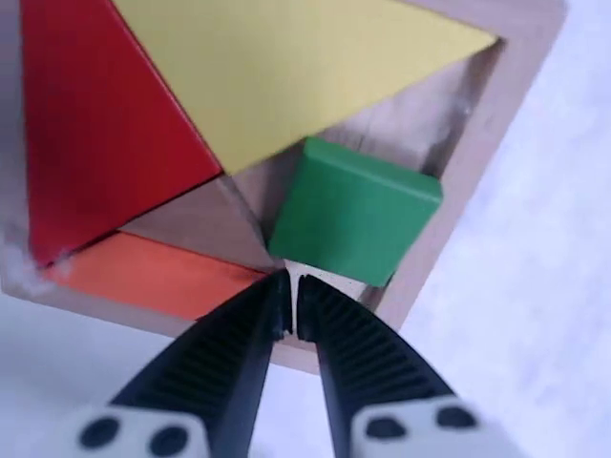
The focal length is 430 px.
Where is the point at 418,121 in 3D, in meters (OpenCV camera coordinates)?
(0.031, -0.027, 0.115)

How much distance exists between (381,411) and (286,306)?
54 mm

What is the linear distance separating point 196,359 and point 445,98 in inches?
3.43

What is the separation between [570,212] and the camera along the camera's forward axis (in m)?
0.127

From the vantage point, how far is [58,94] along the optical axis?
11.0 centimetres

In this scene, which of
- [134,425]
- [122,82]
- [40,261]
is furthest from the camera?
[40,261]

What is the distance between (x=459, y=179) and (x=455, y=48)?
35 mm

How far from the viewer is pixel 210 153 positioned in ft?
0.377

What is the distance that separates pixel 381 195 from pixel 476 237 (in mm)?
39

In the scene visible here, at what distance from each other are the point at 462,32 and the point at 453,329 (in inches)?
3.77

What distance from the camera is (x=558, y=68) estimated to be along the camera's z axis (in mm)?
109

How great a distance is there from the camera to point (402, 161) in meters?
0.121

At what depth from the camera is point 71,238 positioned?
0.426 ft

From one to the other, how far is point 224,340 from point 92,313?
0.070 meters

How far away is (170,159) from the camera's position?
0.380ft

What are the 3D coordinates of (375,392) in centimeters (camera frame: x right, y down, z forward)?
(1.5, 3.3, 8.5)

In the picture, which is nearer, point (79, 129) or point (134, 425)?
point (134, 425)

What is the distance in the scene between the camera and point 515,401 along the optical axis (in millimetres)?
164

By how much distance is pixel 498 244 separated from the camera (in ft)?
0.436

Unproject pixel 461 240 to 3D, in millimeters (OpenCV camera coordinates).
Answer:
(49, 6, 133)

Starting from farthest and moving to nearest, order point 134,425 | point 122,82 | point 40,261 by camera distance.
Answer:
point 40,261 → point 122,82 → point 134,425

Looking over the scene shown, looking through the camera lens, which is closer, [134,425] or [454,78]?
[134,425]

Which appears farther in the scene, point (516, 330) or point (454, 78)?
point (516, 330)
